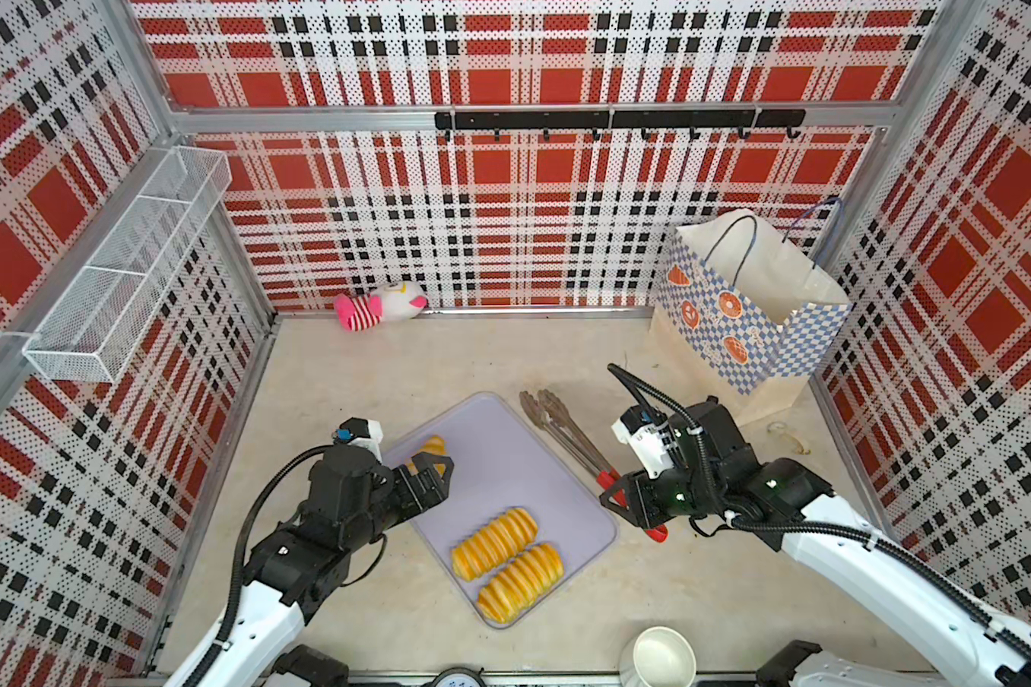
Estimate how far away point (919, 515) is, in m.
0.905
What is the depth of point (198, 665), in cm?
46.2
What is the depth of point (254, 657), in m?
0.485
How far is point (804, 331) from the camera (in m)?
0.915
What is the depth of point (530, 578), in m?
0.828
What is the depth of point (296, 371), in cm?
115.0
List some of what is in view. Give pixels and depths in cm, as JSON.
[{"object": "blue checkered paper bag", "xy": [744, 302], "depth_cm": 88.0}, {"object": "pink white plush toy", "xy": [355, 312], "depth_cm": 115.1}, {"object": "white mug", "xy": [658, 667], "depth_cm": 78.6}]
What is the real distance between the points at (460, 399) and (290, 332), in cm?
43.0
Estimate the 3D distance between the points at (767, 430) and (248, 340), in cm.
108.1
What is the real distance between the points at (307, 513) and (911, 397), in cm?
94.5
